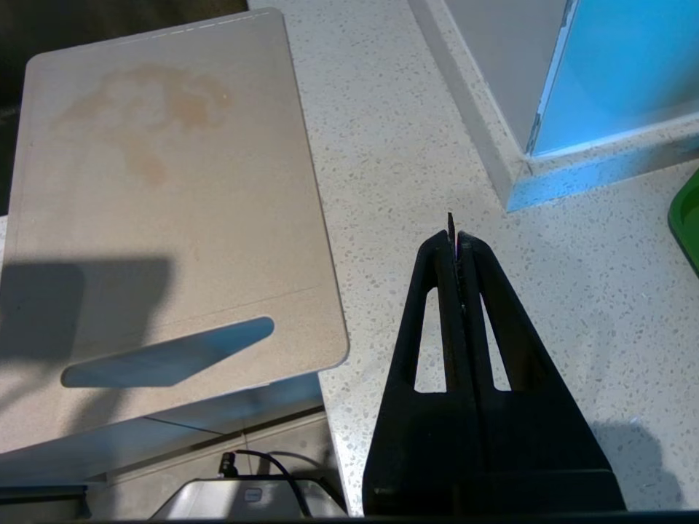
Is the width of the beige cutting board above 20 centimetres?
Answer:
yes
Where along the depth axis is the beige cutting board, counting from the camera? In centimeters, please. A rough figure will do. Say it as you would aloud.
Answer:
thirty-eight centimetres
